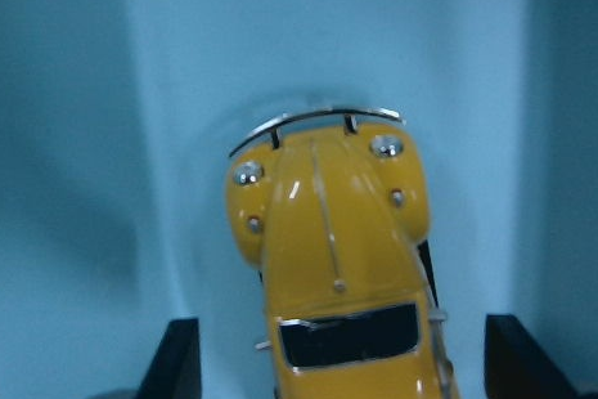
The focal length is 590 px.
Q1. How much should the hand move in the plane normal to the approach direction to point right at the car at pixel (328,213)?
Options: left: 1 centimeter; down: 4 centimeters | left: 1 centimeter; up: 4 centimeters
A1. left: 1 centimeter; up: 4 centimeters

